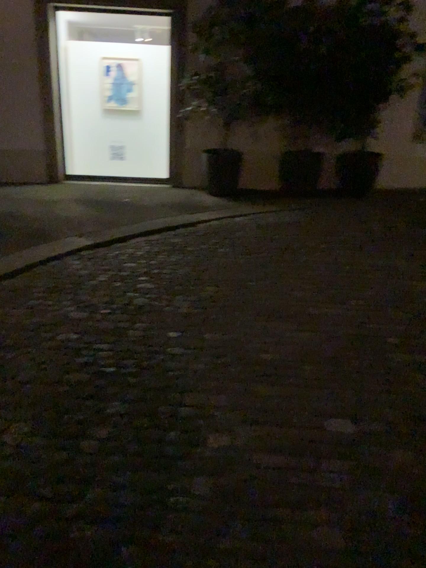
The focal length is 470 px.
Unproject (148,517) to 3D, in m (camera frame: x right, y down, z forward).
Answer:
(-0.21, 0.80, 1.58)

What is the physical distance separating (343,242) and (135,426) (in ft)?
10.2

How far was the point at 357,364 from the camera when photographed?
2473mm

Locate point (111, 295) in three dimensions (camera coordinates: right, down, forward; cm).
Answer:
(-70, 12, 328)

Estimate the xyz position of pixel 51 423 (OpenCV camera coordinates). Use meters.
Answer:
(-0.69, 0.63, 2.03)

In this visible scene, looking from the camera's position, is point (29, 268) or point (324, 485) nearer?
point (324, 485)

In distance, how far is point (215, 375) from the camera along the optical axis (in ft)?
7.80

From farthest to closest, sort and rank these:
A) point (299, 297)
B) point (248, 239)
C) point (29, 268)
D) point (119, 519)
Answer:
point (248, 239), point (29, 268), point (299, 297), point (119, 519)

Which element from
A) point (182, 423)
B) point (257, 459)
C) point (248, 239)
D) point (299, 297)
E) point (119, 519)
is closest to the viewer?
point (119, 519)

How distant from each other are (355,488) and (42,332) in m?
1.90

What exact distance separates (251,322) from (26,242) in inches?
95.1

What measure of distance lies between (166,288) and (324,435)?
1.75 meters

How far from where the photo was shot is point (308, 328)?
2840mm

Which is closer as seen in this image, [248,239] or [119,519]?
[119,519]

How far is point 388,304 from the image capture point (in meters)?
3.16

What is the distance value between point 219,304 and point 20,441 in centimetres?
157

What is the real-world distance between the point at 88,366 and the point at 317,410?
1.17 metres

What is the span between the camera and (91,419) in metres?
2.05

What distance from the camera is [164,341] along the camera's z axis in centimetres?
269

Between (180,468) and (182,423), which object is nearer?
(180,468)

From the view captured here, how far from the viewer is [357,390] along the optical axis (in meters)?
2.25

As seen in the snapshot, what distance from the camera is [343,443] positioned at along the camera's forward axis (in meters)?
1.91

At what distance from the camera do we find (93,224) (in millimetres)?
4910
